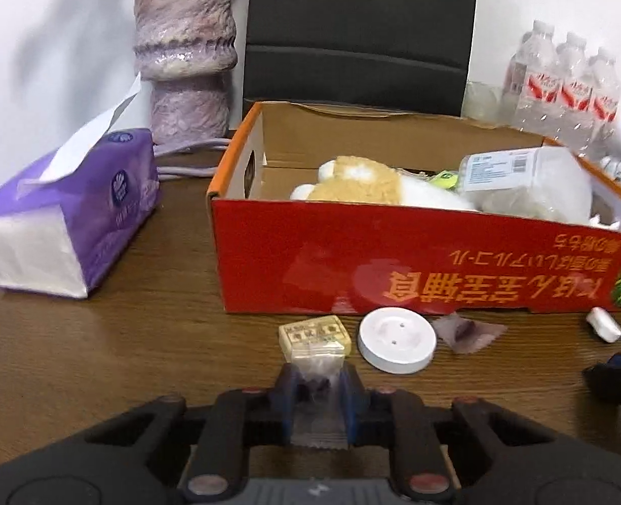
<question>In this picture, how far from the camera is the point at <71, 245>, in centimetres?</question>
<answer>It's roughly 19.0 cm from the lens.</answer>
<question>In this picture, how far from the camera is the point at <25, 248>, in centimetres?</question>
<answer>It's roughly 19.0 cm from the lens.</answer>
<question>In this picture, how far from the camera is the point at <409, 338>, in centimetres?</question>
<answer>It's roughly 18.8 cm from the lens.</answer>
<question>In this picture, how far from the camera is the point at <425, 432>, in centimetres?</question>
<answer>It's roughly 7.6 cm from the lens.</answer>
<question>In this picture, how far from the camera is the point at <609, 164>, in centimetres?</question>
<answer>It's roughly 48.6 cm from the lens.</answer>
